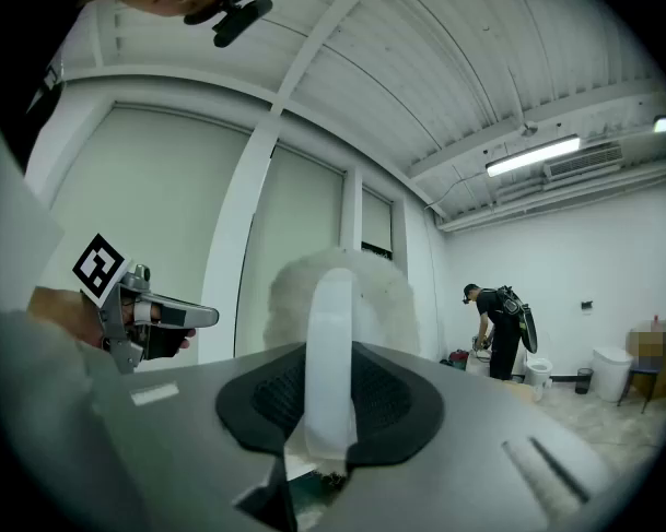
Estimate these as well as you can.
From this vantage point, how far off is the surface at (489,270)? 210 cm or so.
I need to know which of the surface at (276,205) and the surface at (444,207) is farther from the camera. The surface at (444,207) lies farther out.
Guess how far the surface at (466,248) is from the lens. Somewhere near 247 cm.
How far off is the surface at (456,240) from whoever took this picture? Close to 264 cm.
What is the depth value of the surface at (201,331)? The camera is 76 cm from the surface at (201,331).
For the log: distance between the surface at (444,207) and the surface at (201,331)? Close to 352 cm.
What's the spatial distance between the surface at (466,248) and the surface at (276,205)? I get 310 cm.
